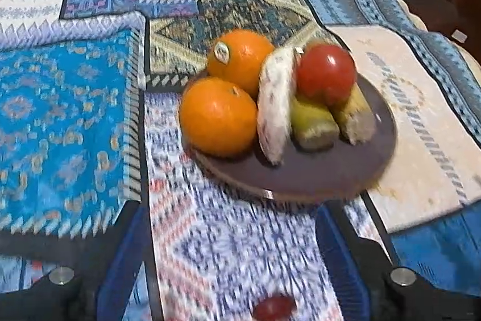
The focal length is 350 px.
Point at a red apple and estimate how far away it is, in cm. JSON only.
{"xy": [326, 70], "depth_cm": 26.4}
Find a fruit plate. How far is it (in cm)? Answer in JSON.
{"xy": [341, 171], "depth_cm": 27.3}
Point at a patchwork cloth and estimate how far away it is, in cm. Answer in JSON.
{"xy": [35, 124], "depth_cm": 28.4}
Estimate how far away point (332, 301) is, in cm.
20.6
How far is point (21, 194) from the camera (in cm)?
24.0
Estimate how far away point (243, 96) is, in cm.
26.6
